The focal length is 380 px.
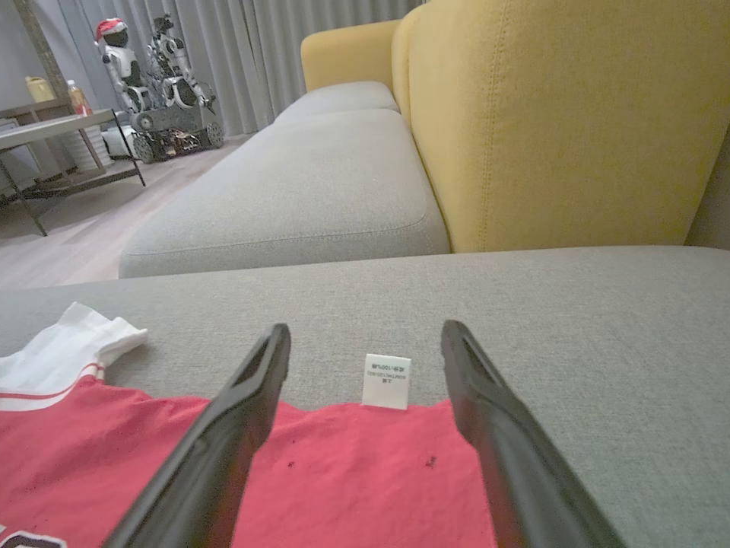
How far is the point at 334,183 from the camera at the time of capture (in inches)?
27.00

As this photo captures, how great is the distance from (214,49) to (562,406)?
12.801ft

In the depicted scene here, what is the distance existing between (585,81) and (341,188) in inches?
14.92

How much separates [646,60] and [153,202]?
86.45 inches

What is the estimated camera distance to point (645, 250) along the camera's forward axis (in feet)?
1.286

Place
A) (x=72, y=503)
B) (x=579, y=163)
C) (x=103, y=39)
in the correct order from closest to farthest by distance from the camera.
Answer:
(x=72, y=503)
(x=579, y=163)
(x=103, y=39)

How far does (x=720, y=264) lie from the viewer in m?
0.346

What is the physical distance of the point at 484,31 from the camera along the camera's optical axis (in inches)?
17.08

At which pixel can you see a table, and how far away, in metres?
(28, 132), 1.669 metres

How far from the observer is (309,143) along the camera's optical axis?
3.184 ft

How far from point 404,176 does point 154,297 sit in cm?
49.6

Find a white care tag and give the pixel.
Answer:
(386, 380)

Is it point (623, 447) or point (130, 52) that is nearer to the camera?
point (623, 447)

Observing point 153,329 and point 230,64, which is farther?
point 230,64

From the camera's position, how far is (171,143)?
302.0 centimetres

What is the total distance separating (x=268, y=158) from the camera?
880mm

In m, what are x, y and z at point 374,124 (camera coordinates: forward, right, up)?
(1.158, 0.028, 0.445)

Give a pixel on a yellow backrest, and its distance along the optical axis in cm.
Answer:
[558, 122], 43.4 cm

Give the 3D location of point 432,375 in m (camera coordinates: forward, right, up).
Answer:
(0.239, 0.044, -0.066)

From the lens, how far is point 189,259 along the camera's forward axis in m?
0.595
